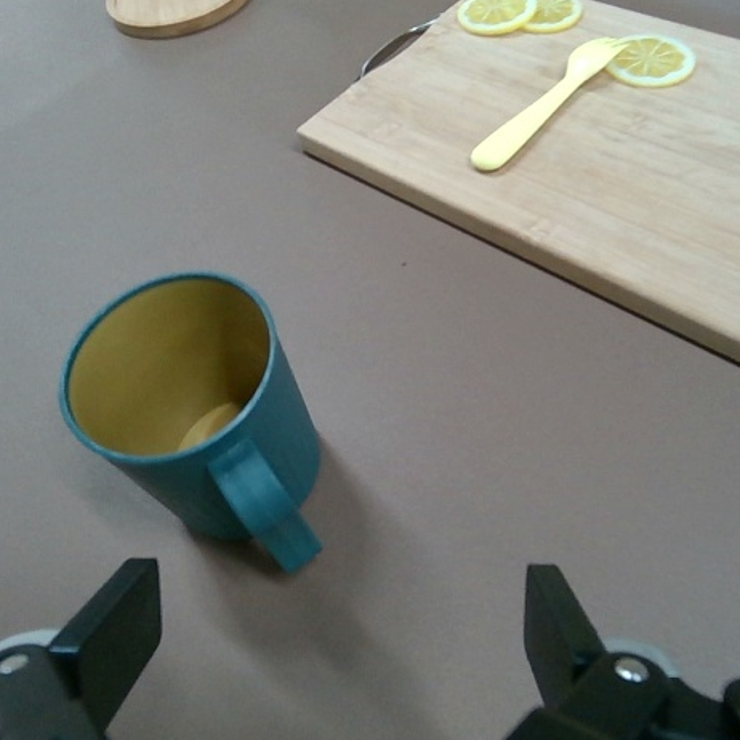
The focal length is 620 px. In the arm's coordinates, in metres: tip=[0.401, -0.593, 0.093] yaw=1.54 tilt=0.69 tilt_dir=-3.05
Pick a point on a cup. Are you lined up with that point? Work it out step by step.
Cup: pixel (180, 391)
Going straight down, the gripper lands at: (386, 659)
Error right in the picture ≈ -0.094 m
Error up in the picture ≈ 0.115 m
Picture right, in the arm's axes = (cos(yaw), sin(yaw)) = (cos(1.54), sin(1.54)) = (0.031, 1.000)
Picture up, in the arm's axes = (-sin(yaw), cos(yaw)) = (-1.000, 0.031)
Move = error right · picture right + error up · picture up = -0.094 · (0.031, 1.000) + 0.115 · (-1.000, 0.031) = (-0.118, -0.090) m
New position = tip + move = (0.401, -0.593) + (-0.118, -0.090) = (0.283, -0.683) m
Distance to move = √((-0.118)² + (-0.090)²) = 0.148 m
Lined up (within 0.02 m)? 0.148 ≥ 0.02, so no
